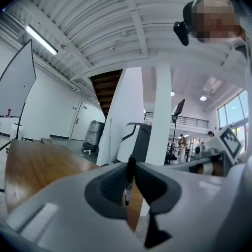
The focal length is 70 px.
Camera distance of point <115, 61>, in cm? 139.7 cm, roughly.
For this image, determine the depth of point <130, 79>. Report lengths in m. The depth is 1.830 m.
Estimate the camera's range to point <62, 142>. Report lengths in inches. About 85.2 in.
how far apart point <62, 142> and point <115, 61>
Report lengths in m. approx 2.971 m
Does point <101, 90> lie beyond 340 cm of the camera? No
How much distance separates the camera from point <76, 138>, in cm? Depth: 322.1 cm.
